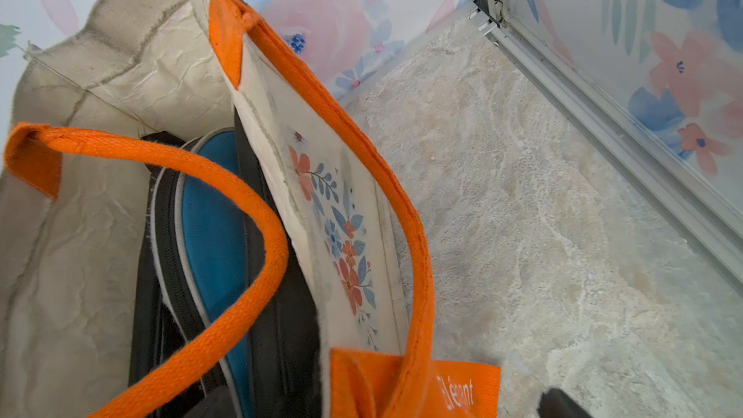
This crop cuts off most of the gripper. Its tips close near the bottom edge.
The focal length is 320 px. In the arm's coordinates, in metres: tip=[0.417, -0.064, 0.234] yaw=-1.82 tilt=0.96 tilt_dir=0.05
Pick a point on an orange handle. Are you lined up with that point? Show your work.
Orange handle: pixel (36, 142)
Going straight down, the gripper lands at: (495, 392)
Error right in the picture ≈ -0.232 m
Error up in the picture ≈ 0.131 m
Picture right, in the arm's axes = (cos(yaw), sin(yaw)) = (cos(-1.82), sin(-1.82)) = (-0.247, -0.969)
Picture up, in the arm's axes = (-sin(yaw), cos(yaw)) = (0.969, -0.247)
Move = error right × picture right + error up × picture up = -0.232 × (-0.247, -0.969) + 0.131 × (0.969, -0.247) = (0.184, 0.192) m
Target = tip + move = (0.417, -0.064) + (0.184, 0.192) = (0.601, 0.128) m
Length of the move = √(0.184² + 0.192²) = 0.266 m
Lined up (within 0.02 m)? 0.266 ≥ 0.02, so no
